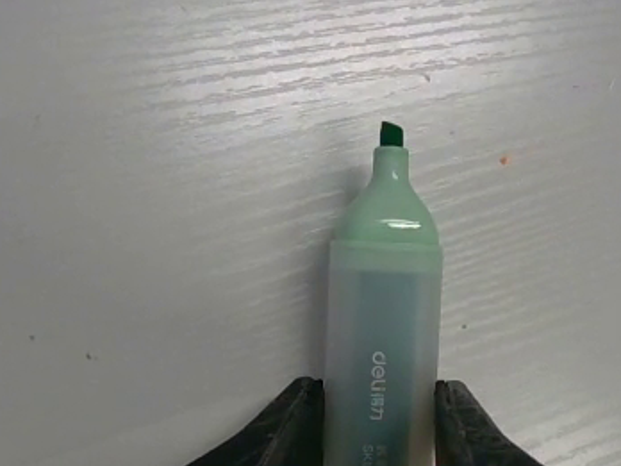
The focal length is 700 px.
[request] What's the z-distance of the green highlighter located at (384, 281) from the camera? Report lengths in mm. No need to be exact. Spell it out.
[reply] one hundred forty millimetres
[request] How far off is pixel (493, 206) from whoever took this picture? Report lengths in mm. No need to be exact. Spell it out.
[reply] one hundred sixty-seven millimetres
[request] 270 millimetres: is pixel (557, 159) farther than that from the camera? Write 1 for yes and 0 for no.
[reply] 0
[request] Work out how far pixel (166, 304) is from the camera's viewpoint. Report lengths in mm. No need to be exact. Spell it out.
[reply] one hundred fifty-two millimetres
